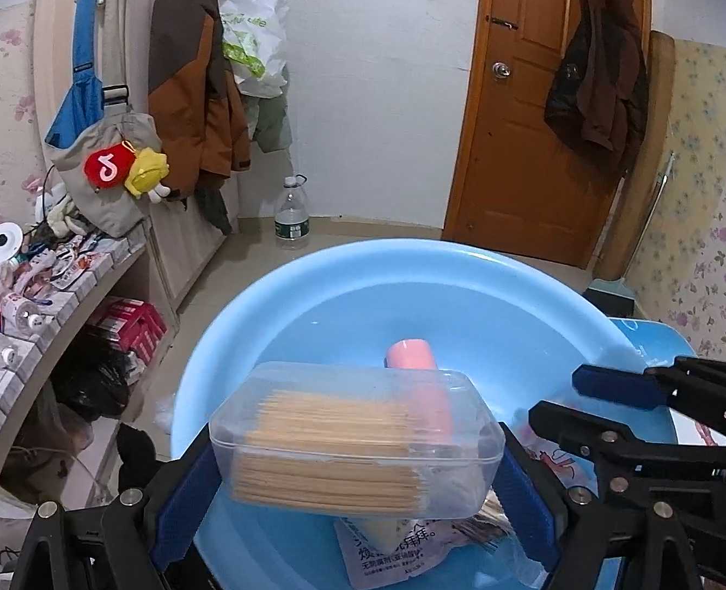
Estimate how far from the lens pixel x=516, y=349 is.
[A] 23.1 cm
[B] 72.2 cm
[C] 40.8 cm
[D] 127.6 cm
A
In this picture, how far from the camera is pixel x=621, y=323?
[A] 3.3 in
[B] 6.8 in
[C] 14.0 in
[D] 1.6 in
C
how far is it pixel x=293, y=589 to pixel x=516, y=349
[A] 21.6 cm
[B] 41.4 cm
A
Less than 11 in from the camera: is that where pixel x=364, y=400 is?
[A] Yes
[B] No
A
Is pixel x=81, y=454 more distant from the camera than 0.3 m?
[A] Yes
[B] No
A
